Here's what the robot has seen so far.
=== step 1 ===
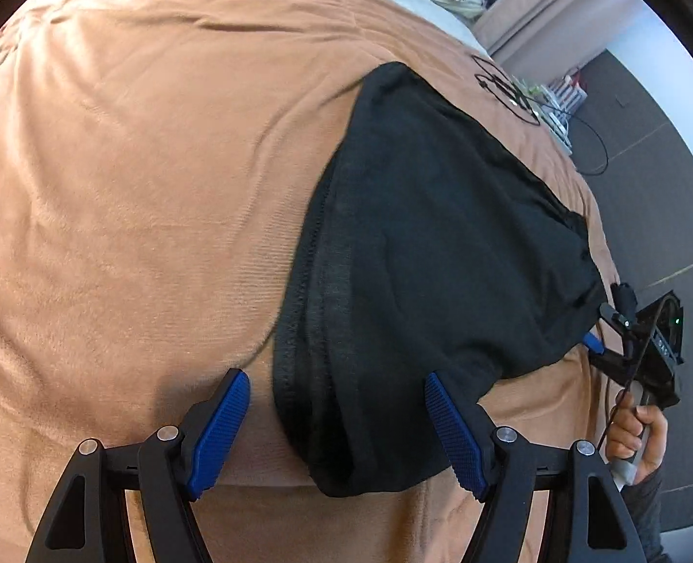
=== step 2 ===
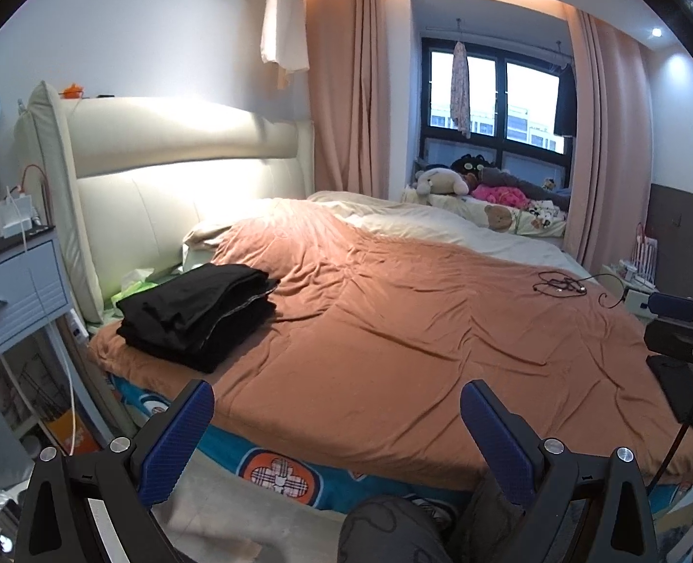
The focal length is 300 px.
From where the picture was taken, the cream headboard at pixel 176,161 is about 88.9 cm away.
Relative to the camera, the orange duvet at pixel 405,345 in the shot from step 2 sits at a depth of 61.2 cm.
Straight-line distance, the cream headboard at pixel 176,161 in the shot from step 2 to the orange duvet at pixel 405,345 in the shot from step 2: 97.1 cm.
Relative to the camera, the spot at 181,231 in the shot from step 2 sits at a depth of 89.4 cm.
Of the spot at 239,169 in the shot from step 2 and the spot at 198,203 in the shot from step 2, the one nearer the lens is the spot at 198,203 in the shot from step 2.
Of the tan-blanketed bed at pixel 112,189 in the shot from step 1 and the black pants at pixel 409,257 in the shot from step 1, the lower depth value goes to the tan-blanketed bed.
